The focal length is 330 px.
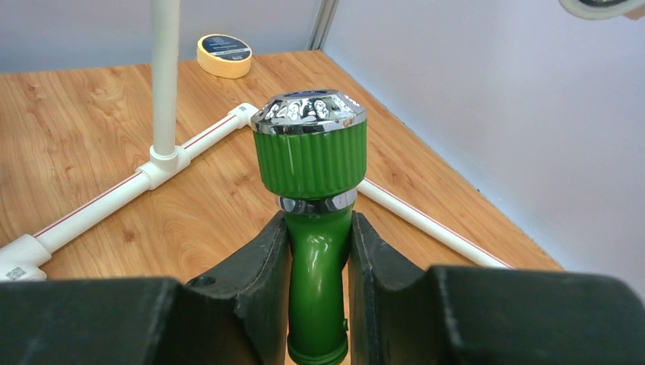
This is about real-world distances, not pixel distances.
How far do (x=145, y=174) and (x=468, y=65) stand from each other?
23.42 inches

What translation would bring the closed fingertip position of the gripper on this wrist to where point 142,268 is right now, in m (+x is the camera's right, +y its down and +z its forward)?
(-0.191, 0.079, 0.212)

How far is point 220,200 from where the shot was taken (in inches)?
17.84

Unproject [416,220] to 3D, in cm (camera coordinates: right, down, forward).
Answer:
(15.5, 6.4, 52.1)

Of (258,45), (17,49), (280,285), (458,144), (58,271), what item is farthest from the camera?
(258,45)

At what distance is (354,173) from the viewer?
0.338 ft

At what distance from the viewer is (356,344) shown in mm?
90

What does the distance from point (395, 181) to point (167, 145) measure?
0.386 meters

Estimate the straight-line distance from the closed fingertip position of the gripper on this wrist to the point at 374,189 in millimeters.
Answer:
391

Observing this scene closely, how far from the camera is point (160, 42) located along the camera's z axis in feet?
1.014

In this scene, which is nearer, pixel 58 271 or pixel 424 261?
pixel 58 271

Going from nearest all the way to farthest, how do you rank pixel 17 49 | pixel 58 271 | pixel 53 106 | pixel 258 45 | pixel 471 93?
pixel 58 271 → pixel 53 106 → pixel 17 49 → pixel 471 93 → pixel 258 45

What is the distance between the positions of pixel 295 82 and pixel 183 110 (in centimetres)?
26.3

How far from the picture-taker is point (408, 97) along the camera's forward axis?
74.5 centimetres

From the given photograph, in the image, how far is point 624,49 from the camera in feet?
1.530

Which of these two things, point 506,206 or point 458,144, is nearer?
point 506,206

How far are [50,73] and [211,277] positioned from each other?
619 mm

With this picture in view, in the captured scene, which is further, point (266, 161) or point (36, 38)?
point (36, 38)

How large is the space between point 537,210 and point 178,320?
72.0 centimetres

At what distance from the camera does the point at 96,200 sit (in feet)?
1.202

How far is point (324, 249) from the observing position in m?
0.110

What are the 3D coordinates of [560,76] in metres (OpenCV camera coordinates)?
(0.396, -0.171, 0.528)

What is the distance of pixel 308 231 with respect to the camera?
111 mm

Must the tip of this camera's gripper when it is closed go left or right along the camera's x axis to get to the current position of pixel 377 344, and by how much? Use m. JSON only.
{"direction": "right", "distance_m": 0.017}

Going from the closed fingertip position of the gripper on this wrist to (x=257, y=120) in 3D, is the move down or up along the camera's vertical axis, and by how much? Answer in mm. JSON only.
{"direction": "up", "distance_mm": 36}

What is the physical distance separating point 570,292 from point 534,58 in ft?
2.146

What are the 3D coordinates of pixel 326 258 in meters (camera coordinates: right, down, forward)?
(0.003, 0.026, 0.110)
